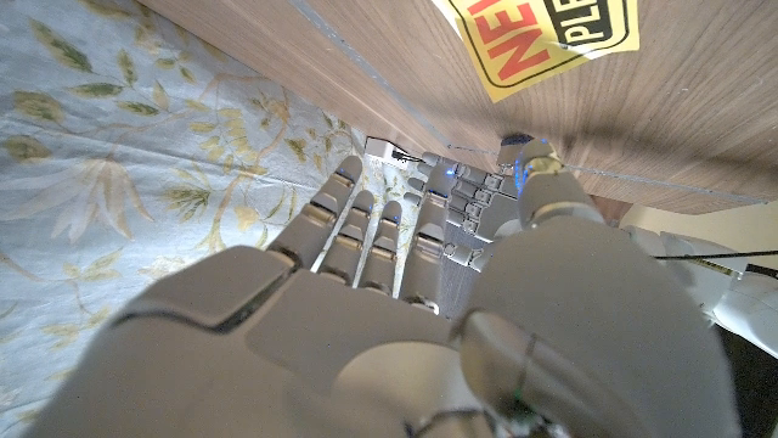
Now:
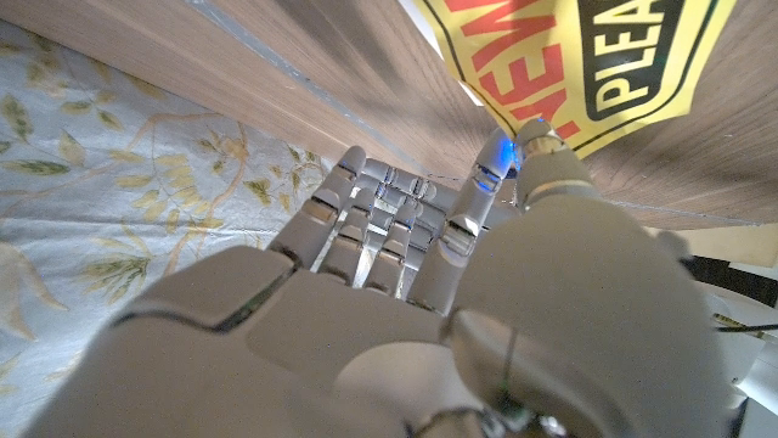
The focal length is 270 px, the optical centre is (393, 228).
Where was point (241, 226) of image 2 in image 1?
[280, 177]
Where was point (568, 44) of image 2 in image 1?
[534, 3]
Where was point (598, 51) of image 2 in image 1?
[558, 8]
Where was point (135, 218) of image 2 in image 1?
[202, 157]
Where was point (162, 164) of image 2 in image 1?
[222, 116]
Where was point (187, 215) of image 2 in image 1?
[239, 161]
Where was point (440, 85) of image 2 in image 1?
[445, 43]
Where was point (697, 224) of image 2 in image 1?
[709, 201]
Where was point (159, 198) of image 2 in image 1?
[219, 144]
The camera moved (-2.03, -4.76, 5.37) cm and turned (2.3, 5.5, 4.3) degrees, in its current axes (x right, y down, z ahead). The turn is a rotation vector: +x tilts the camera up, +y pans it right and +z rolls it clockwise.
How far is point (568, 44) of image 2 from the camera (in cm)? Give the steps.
In image 1: (534, 3)
Lens distortion: small, but non-square pixels can throw off triangulation
Depth by eye ≈ 12.4 cm
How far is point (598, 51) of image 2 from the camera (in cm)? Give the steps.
In image 1: (558, 8)
Lens distortion: small, but non-square pixels can throw off triangulation
Depth by eye ≈ 12.4 cm
